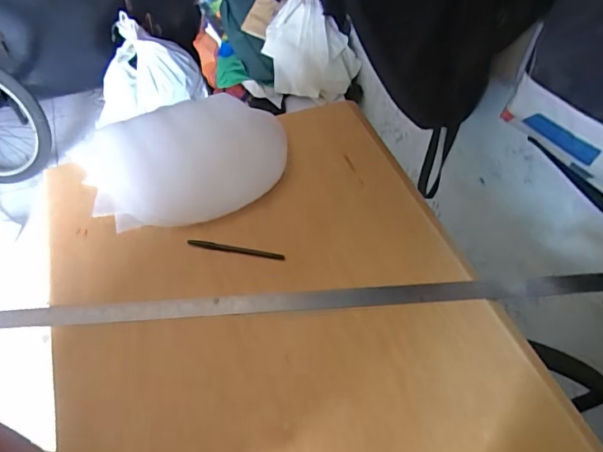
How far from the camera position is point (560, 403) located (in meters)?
0.58

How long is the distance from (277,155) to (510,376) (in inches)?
18.18

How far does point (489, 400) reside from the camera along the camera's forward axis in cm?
57.6

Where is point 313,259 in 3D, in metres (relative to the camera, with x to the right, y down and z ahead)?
(0.017, 0.050, 0.703)

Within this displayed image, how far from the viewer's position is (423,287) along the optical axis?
668mm

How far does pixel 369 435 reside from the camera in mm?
552

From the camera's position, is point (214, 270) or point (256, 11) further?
point (256, 11)

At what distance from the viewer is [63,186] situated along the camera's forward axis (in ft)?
2.50

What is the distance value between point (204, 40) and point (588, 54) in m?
1.26

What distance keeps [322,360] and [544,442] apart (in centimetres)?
25.7

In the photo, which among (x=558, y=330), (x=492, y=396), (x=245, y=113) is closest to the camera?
(x=492, y=396)

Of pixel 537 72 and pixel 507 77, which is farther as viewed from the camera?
pixel 507 77

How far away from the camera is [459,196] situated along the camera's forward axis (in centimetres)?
117.3

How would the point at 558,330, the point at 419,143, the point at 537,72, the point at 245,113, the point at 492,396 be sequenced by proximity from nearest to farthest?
the point at 492,396 < the point at 537,72 < the point at 245,113 < the point at 558,330 < the point at 419,143

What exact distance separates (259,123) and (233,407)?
18.69 inches

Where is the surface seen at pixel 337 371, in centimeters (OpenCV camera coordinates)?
(4.4, 18.2, 59.1)

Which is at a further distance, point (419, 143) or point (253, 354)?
point (419, 143)

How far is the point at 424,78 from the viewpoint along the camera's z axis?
1.13 m

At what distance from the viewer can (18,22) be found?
6.118 feet

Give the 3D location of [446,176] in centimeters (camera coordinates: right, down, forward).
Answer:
(34.9, -12.1, 116.9)

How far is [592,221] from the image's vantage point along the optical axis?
82.9 centimetres

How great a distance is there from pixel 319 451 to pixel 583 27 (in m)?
0.61

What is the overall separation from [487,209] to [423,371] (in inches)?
23.67
